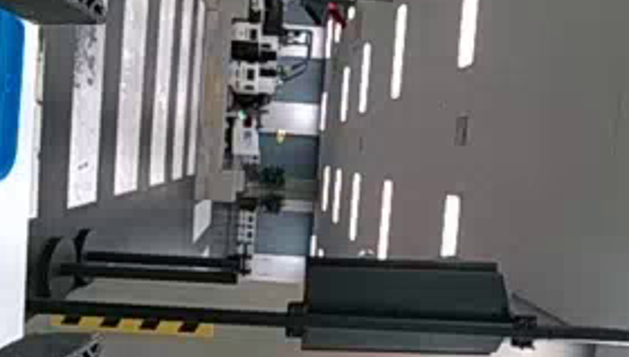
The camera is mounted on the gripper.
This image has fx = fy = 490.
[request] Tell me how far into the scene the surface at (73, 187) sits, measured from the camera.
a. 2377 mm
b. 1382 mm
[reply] a.
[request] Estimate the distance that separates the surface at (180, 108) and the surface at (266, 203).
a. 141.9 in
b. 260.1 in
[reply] b.
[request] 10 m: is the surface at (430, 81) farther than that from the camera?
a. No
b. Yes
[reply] a.
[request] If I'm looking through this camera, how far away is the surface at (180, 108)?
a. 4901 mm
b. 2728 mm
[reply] a.
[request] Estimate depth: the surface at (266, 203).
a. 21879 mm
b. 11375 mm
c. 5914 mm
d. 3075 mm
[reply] b.
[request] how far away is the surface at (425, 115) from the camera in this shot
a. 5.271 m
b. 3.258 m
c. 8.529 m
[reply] a.
